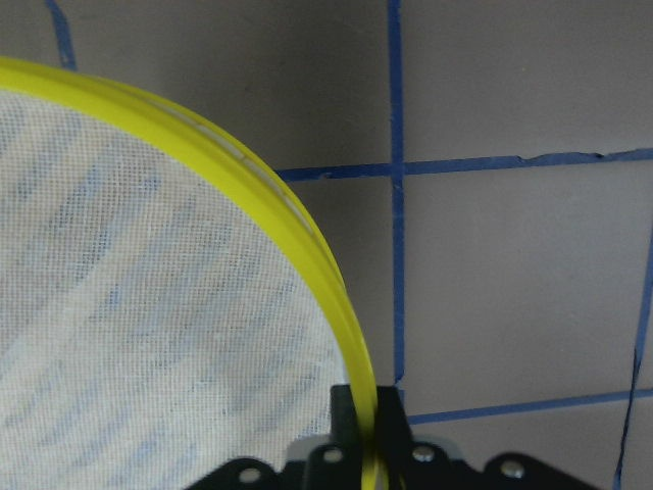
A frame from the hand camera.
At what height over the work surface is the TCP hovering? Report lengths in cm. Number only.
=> 23.9
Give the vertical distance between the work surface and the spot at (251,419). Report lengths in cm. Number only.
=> 22.3
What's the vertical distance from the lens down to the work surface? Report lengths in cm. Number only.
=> 37.4
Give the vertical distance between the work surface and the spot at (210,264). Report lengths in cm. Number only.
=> 21.9
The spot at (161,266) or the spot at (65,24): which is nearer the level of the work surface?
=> spot at (65,24)
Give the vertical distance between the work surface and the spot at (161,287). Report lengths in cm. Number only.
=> 21.4
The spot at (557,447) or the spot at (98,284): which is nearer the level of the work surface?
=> spot at (557,447)
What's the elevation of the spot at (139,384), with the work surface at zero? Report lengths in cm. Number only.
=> 21.3
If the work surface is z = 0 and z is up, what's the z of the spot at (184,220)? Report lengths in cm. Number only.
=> 22.0
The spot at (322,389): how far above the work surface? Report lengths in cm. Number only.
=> 23.1
